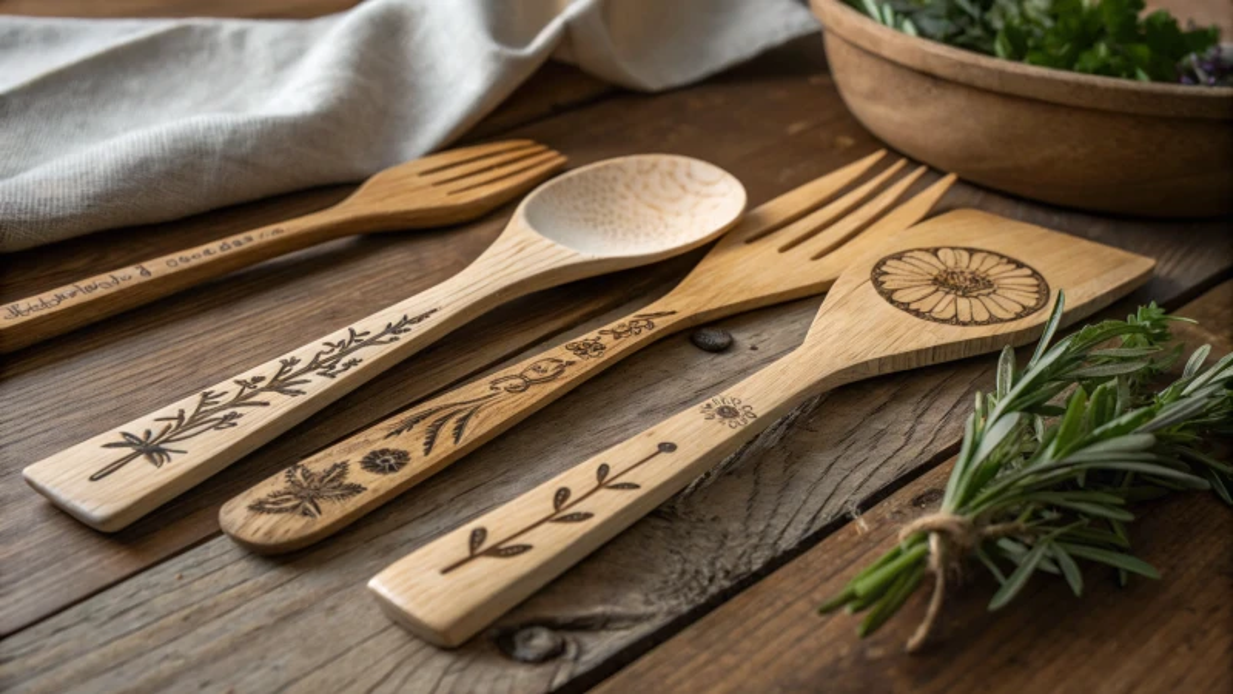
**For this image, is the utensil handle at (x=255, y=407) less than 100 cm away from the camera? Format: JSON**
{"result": true}

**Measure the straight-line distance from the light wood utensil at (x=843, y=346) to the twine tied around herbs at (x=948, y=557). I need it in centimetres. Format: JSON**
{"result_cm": 11.7}

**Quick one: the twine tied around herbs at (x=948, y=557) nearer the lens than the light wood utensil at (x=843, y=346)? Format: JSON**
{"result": true}

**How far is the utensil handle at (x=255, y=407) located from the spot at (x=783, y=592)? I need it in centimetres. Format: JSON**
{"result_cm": 18.1}

